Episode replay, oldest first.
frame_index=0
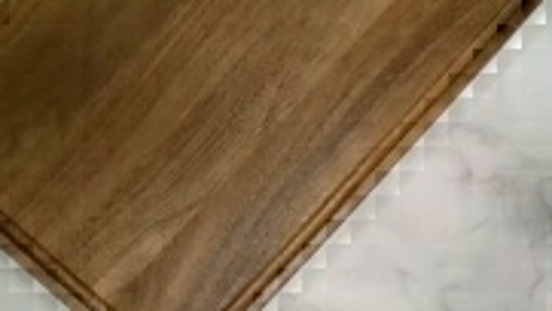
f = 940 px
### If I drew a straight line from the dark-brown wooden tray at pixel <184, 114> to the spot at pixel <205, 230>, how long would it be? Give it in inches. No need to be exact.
3 inches

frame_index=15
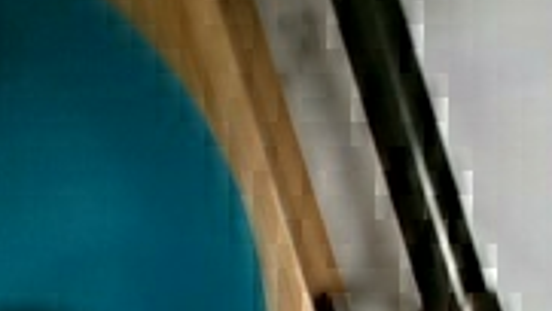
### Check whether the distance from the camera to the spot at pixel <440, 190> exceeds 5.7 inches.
yes

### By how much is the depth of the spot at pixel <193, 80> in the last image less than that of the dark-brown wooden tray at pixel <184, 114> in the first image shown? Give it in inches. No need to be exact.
11 inches

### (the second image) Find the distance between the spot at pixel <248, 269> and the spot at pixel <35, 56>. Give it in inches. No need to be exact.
3 inches

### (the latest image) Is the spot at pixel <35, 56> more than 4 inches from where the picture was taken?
yes

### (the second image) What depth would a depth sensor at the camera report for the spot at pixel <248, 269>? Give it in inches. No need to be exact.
9 inches

